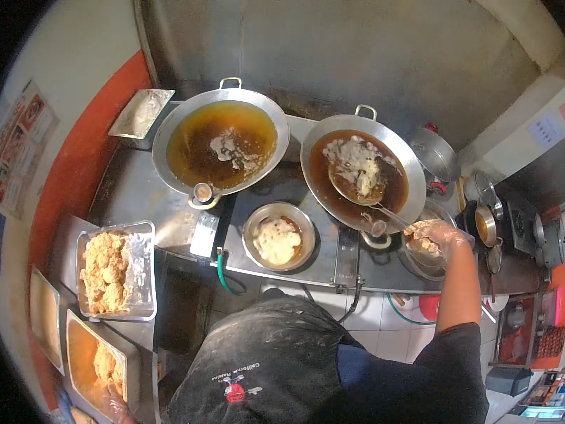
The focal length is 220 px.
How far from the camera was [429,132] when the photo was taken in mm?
933

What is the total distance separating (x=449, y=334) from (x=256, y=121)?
0.837m

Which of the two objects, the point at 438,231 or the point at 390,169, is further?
the point at 390,169

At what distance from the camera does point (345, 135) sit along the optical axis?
0.773 m

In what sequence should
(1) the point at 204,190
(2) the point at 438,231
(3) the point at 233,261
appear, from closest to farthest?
(2) the point at 438,231, (1) the point at 204,190, (3) the point at 233,261

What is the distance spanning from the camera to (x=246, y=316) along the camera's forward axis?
41.2cm

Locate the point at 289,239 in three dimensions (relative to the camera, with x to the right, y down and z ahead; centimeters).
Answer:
(2.7, 10.5, 82.5)

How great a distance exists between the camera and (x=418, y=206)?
2.124 feet

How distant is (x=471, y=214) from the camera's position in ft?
2.612

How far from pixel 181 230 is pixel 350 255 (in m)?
0.660

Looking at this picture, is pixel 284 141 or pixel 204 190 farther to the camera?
pixel 284 141

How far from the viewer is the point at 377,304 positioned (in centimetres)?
136.1

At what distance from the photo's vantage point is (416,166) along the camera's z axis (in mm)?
699

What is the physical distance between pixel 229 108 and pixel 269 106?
0.157 metres

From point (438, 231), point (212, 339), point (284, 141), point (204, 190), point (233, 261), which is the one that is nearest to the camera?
point (212, 339)

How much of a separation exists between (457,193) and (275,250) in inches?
45.29

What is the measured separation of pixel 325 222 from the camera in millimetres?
891

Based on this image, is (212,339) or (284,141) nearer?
(212,339)

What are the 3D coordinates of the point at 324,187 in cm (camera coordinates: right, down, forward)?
(13.4, -7.8, 67.8)

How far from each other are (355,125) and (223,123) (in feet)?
1.669

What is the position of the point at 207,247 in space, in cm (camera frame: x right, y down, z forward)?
(-26.6, 12.2, 72.5)

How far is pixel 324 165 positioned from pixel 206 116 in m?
0.482

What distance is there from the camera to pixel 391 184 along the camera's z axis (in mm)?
719
